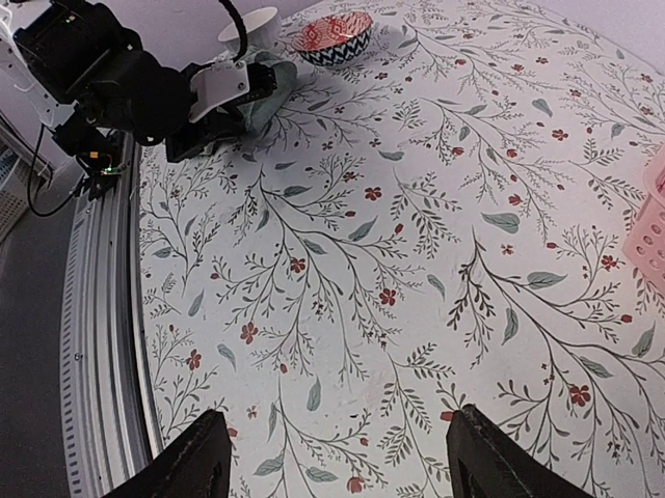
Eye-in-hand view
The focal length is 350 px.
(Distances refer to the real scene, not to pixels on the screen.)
Input: Measure how far pixel (569, 113) and pixel (584, 450) are from each other.
Output: Approximately 317 millimeters.
Input: Measure how far pixel (467, 273) and pixel (578, 278) are from each other.
Output: Approximately 90 millimeters.
Input: Measure how far pixel (351, 423) and pixel (527, 367) are from each other.
Output: Approximately 129 millimeters.
Input: So how far away from us is pixel (467, 273) in this picture?
Output: Approximately 258 millimeters.
Input: What is the distance between the camera and pixel (351, 423)?
Output: Approximately 229 millimeters.
Input: What depth does the camera see pixel (584, 450) at?
Output: Approximately 165 millimeters.
Input: Which has the lower depth value, pixel (527, 367) or pixel (569, 113)?
Output: Pixel (527, 367).
